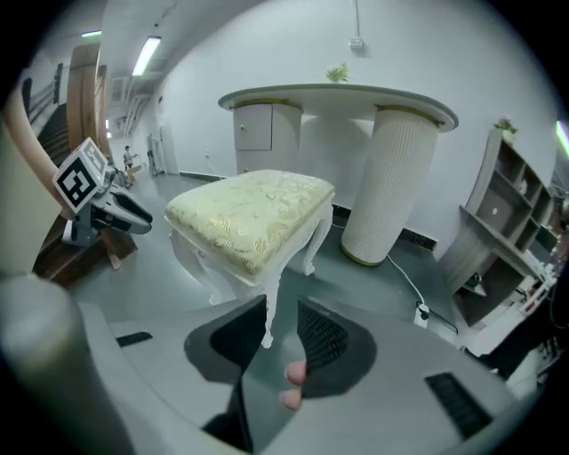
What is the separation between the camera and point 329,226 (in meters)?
0.411

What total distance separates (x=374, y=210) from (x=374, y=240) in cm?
14.9

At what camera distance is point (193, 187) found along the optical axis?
1589 millimetres

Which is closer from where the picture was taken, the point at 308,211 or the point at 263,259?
the point at 263,259

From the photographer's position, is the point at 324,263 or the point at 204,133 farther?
the point at 204,133

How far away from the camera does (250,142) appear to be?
1.941 ft

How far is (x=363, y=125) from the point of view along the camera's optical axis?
671 millimetres

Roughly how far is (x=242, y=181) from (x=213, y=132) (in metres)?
1.691

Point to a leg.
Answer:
[272,298]

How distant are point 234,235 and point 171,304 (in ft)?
1.853

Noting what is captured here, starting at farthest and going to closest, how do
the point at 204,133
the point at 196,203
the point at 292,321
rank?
the point at 204,133
the point at 292,321
the point at 196,203

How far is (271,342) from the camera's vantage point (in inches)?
12.73

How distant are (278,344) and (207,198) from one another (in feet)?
1.501

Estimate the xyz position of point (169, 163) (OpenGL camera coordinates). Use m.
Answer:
(-2.647, 1.501, -2.330)

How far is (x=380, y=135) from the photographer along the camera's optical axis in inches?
15.21

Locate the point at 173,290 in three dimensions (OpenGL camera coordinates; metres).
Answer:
(-0.480, -0.267, -0.451)

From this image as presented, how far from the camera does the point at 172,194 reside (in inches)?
56.74

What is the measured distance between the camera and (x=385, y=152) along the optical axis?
390 millimetres
